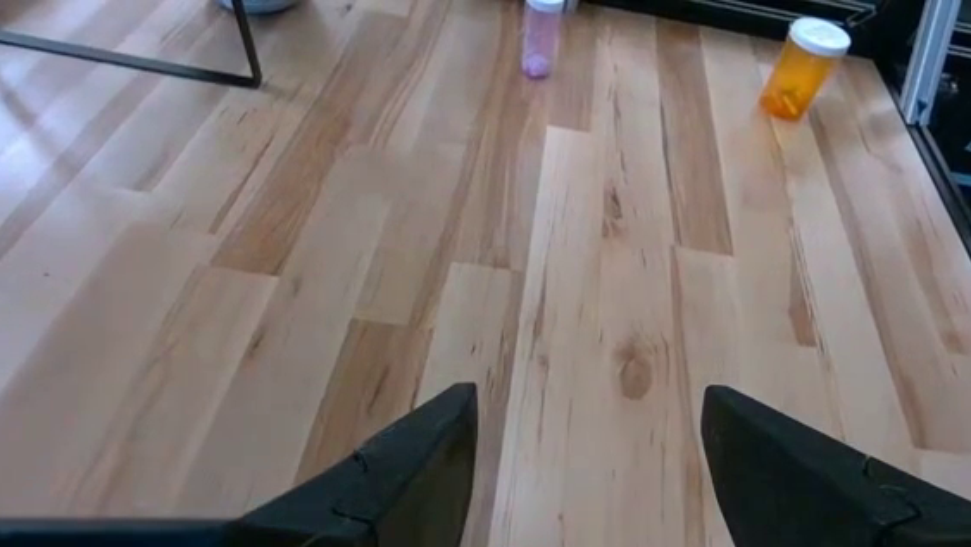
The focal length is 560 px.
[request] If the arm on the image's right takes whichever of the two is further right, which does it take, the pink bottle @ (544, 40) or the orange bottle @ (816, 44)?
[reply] the orange bottle
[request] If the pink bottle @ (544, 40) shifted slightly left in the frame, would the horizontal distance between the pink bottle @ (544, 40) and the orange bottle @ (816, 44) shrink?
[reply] no
